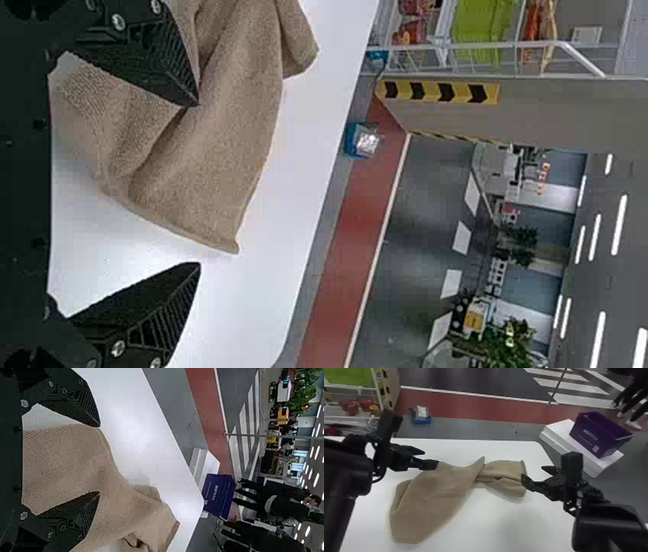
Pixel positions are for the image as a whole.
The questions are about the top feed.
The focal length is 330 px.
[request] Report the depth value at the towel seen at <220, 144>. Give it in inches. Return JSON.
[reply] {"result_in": 12.8}
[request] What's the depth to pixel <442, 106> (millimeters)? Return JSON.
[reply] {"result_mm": 2261}
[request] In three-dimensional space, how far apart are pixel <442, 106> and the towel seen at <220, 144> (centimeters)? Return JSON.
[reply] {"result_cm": 218.1}
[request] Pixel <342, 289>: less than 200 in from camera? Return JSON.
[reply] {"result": true}
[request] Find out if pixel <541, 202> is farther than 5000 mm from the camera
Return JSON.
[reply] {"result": true}
